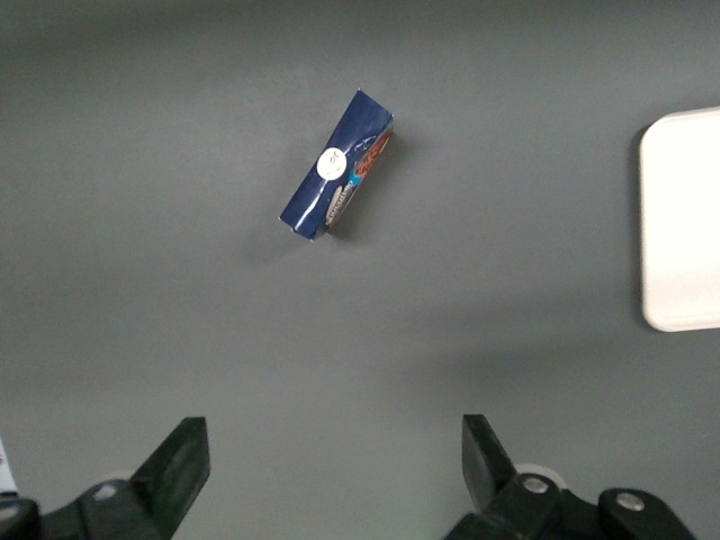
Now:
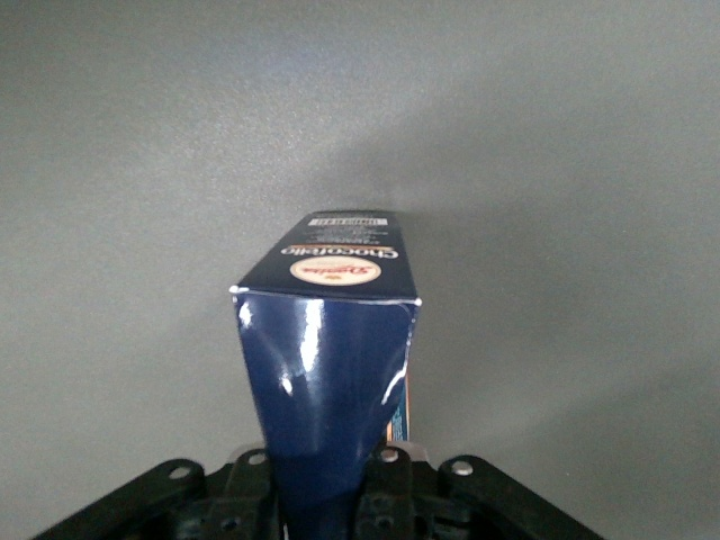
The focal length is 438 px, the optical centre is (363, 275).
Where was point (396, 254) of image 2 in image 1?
moved
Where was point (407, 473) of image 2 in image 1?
on the gripper
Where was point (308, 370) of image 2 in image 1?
moved
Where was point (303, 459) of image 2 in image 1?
on the gripper
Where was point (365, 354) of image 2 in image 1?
moved
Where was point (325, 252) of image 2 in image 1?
moved
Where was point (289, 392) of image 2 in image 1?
moved
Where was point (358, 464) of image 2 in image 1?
on the gripper
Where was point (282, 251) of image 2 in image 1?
moved
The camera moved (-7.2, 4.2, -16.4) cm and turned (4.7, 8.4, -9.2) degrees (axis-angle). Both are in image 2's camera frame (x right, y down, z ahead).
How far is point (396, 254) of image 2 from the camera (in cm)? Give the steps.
Same point in image 1: it moved, so can't triangulate
Depth by eye: about 12.3 cm
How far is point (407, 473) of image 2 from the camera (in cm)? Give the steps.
Same point in image 1: it moves with the camera, so can't triangulate
Depth by eye: about 10.8 cm
